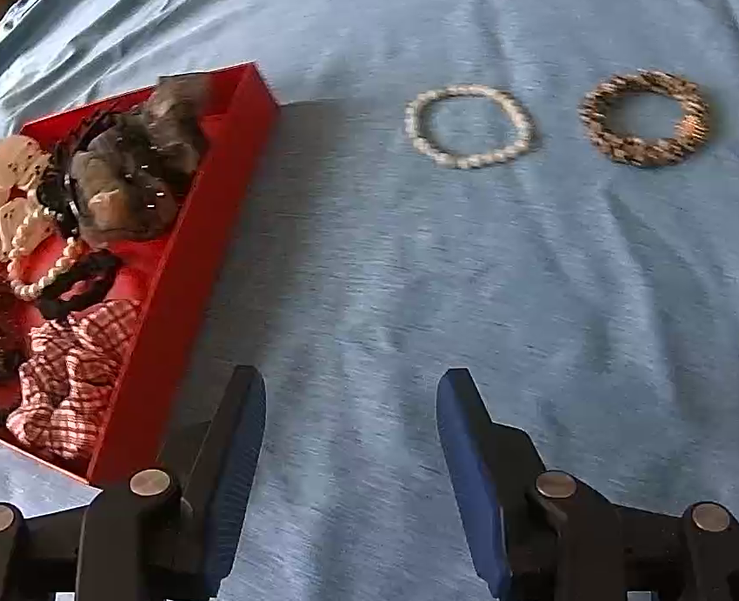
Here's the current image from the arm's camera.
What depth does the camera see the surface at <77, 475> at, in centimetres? Roughly 19.9 centimetres
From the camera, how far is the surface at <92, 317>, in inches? Roughly 8.4 inches
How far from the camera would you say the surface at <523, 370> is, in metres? Roughly 0.185 metres
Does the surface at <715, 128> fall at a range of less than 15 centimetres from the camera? No
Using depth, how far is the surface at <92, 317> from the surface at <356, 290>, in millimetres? Roughly 118 millimetres
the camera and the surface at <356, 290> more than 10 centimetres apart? Yes
